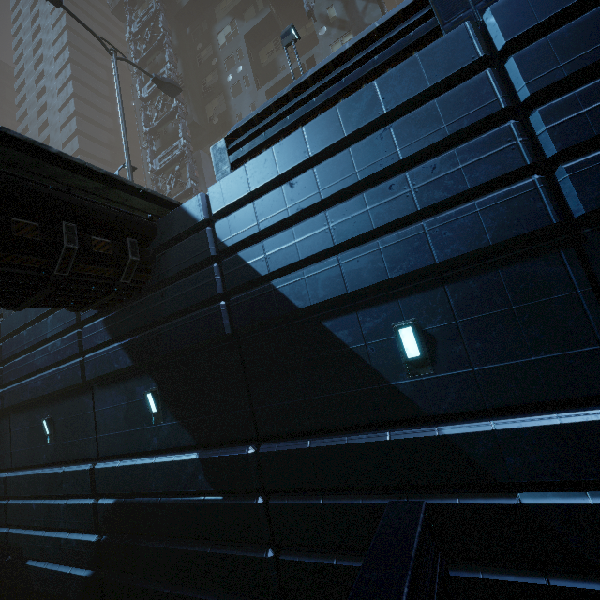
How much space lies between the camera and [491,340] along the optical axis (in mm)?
4449

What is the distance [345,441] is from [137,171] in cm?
5343

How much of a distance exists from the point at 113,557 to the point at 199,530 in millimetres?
3478

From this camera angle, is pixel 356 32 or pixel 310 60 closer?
pixel 356 32

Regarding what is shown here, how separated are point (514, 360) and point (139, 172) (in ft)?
180

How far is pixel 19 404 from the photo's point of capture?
1125 centimetres

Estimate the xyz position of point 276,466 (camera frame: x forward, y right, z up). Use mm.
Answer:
(5797, -462, -3215)

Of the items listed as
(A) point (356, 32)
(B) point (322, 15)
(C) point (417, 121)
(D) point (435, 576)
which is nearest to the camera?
(D) point (435, 576)

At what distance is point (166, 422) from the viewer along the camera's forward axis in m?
7.64

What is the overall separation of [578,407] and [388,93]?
18.4 ft

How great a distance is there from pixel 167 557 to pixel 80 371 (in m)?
5.79

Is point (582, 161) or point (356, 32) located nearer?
point (582, 161)

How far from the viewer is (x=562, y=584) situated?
3.75 m

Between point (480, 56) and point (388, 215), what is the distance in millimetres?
2648

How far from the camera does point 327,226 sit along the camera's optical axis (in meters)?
5.62

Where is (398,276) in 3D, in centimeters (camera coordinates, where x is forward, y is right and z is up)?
(495, 163, 39)

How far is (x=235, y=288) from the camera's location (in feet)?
21.7

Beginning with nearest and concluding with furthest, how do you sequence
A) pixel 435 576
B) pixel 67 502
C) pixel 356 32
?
pixel 435 576
pixel 67 502
pixel 356 32

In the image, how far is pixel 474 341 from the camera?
4551 millimetres

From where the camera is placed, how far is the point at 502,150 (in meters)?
4.37

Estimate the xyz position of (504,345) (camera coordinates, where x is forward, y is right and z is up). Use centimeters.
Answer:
(437, 298, -66)

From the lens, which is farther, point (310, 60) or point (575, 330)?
point (310, 60)

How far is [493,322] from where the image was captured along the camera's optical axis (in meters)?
4.46
